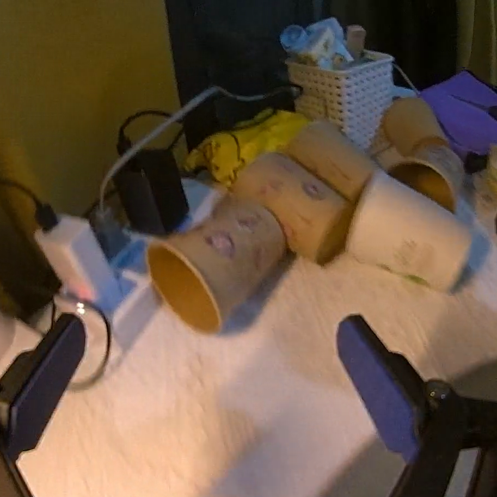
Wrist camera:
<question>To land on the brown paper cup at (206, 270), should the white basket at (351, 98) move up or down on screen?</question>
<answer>down</answer>
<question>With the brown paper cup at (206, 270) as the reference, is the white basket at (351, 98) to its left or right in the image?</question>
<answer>right</answer>
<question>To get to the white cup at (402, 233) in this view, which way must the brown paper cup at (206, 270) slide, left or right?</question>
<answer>right</answer>
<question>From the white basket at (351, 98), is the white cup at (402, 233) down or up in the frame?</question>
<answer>down</answer>
